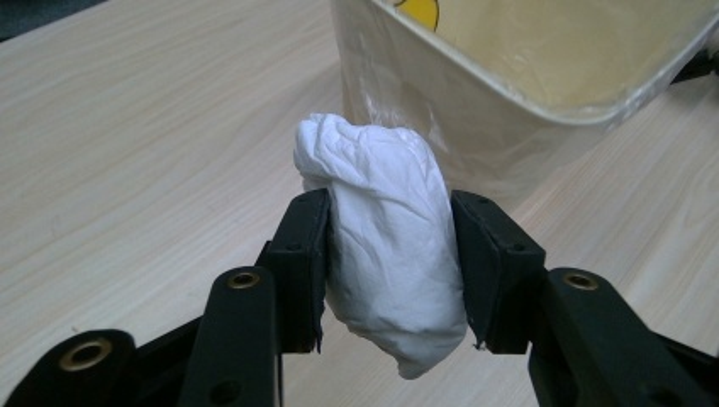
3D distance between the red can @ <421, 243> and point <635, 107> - Not in frame
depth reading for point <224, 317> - 6.1 centimetres
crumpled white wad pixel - <387, 255>
